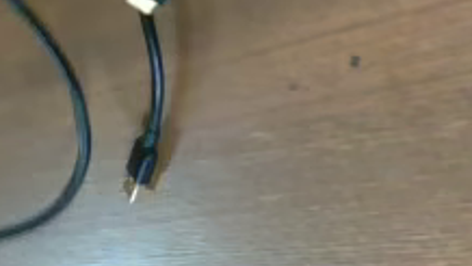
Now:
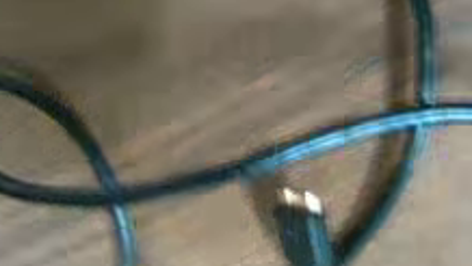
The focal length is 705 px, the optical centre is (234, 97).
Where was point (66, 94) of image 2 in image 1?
out of view
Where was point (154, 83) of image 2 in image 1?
out of view
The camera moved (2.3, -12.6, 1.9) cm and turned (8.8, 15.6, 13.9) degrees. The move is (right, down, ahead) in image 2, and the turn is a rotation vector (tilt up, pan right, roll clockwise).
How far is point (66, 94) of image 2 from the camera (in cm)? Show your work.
Match in image 1: out of view, so can't triangulate
Depth ≈ 24.8 cm
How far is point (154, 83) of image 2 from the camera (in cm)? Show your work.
Match in image 1: out of view, so can't triangulate
Depth ≈ 24.0 cm
